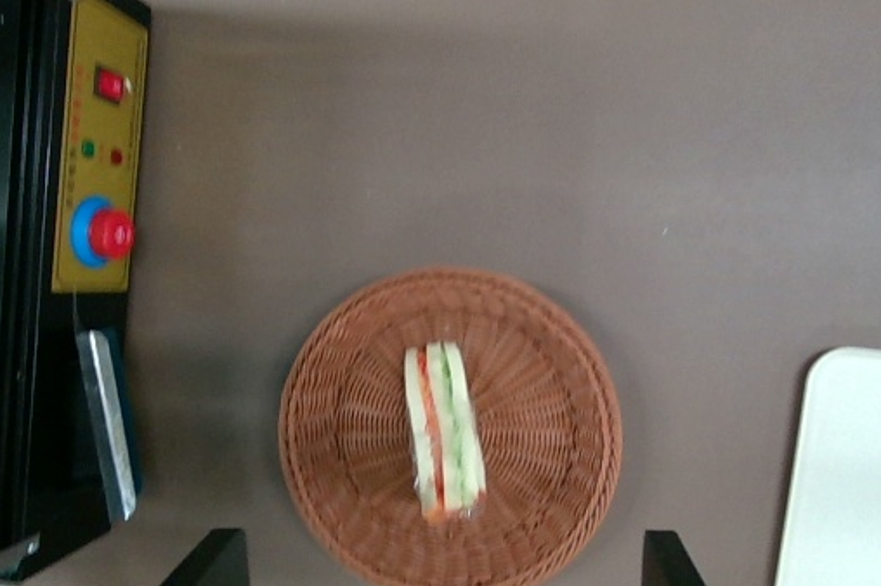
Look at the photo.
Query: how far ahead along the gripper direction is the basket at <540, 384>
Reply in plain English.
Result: Along the gripper's pointing direction, the basket at <540, 384> lies ahead of the fingertips by 42.8 cm.
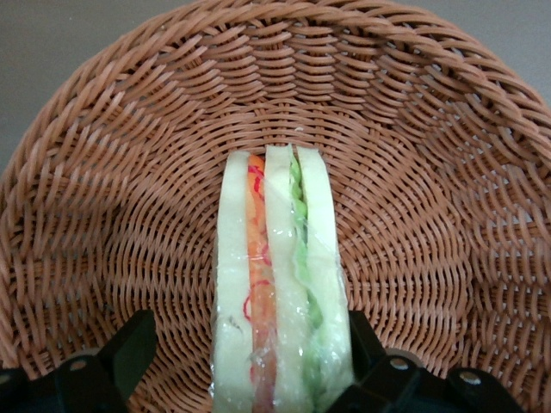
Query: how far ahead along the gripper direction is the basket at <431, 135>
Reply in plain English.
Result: Along the gripper's pointing direction, the basket at <431, 135> lies ahead of the fingertips by 2.6 cm.
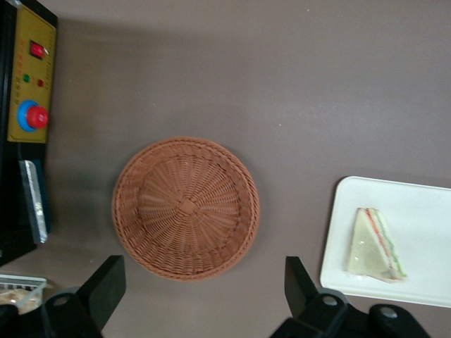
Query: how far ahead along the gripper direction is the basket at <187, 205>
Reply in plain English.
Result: Along the gripper's pointing direction, the basket at <187, 205> lies ahead of the fingertips by 40.9 cm.
